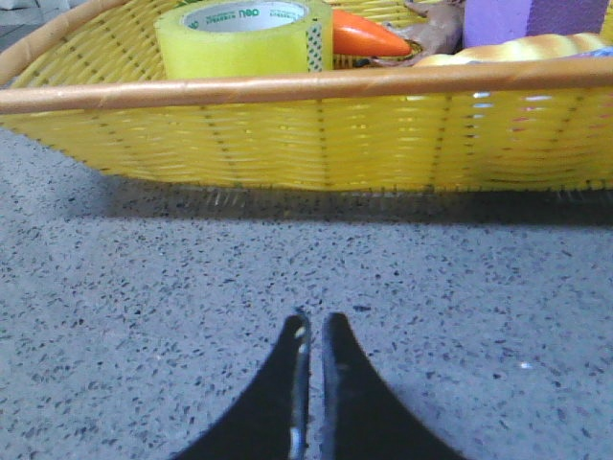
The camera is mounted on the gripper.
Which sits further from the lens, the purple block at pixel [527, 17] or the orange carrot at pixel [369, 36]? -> the orange carrot
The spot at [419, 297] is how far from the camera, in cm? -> about 17.7 cm
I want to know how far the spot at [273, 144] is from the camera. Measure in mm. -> about 191 mm
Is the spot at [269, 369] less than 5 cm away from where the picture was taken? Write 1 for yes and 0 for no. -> 0
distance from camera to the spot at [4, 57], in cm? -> about 23.3 cm
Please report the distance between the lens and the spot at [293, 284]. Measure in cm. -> about 18.7 cm
